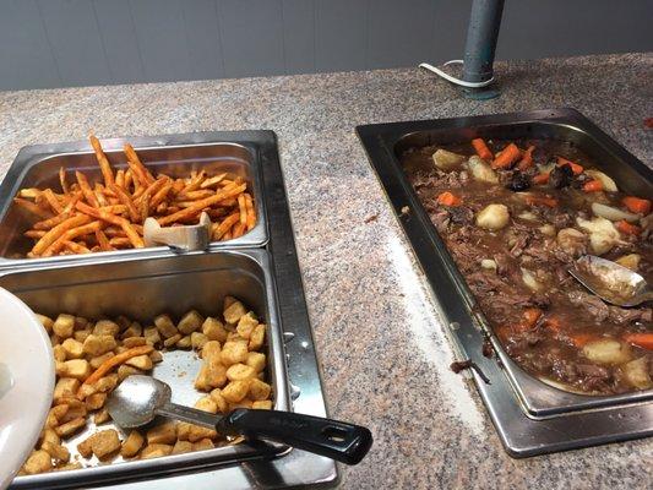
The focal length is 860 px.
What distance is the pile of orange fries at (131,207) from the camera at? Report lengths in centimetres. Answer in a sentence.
The pile of orange fries at (131,207) sits 118.9 cm from the camera.
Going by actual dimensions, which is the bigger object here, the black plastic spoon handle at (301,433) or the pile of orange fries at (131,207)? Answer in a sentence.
When sizing up the black plastic spoon handle at (301,433) and the pile of orange fries at (131,207), the larger one is the pile of orange fries.
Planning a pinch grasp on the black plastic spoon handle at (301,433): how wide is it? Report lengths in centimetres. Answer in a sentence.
The black plastic spoon handle at (301,433) is approximately 2.9 cm in width.
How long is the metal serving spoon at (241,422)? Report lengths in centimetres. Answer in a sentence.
The actual length of the metal serving spoon at (241,422) is close to 24.5 cm.
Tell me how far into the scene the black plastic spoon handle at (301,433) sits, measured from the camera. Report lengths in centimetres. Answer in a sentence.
Seen from the camera, the black plastic spoon handle at (301,433) lies at a depth of 75.7 cm.
